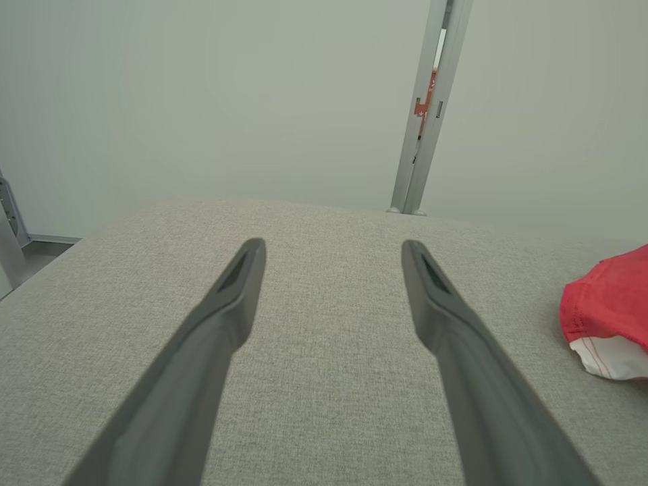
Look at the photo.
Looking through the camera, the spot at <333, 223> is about 17.1 inches away.
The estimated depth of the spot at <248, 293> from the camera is 3.4 inches.
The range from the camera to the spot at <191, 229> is 15.7 inches.
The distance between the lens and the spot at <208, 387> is 2.7 inches.
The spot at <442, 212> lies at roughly 32.5 inches from the camera.
